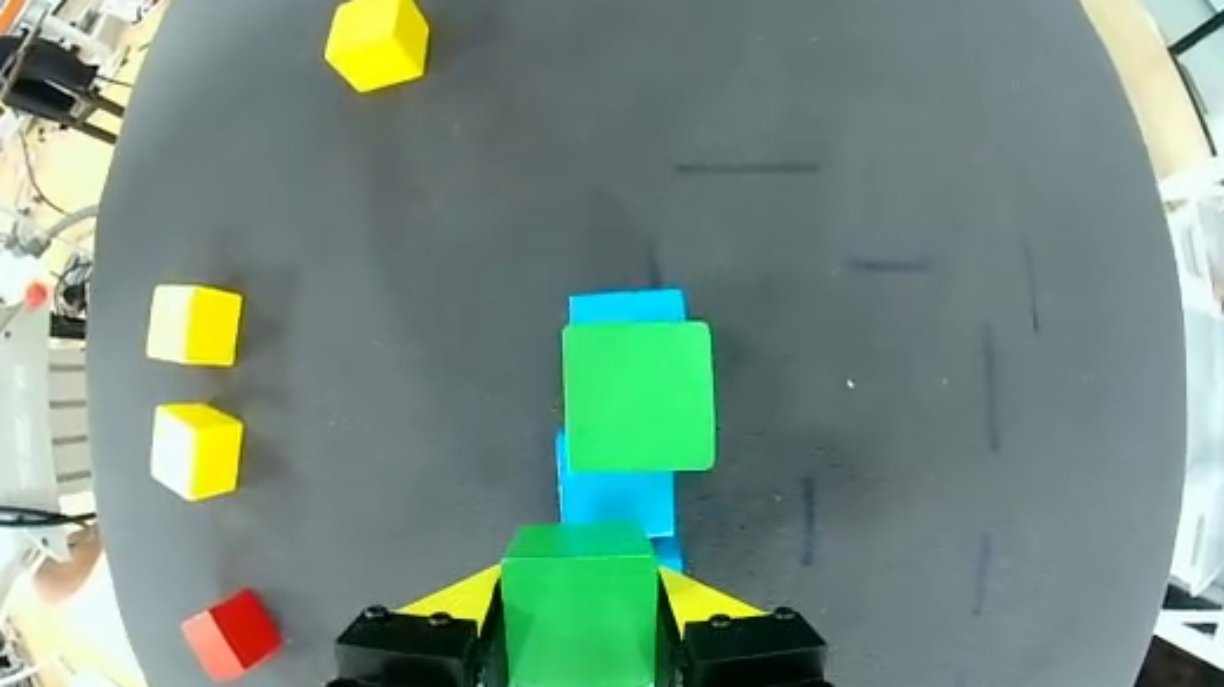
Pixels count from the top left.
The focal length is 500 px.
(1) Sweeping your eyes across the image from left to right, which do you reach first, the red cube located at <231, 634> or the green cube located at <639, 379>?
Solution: the red cube
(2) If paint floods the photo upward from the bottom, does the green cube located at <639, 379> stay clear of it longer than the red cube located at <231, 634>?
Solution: yes
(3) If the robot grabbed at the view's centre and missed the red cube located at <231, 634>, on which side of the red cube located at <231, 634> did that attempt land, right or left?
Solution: right
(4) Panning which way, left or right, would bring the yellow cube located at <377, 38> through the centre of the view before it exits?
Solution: left
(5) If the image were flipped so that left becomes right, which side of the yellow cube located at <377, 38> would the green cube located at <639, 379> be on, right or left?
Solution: left
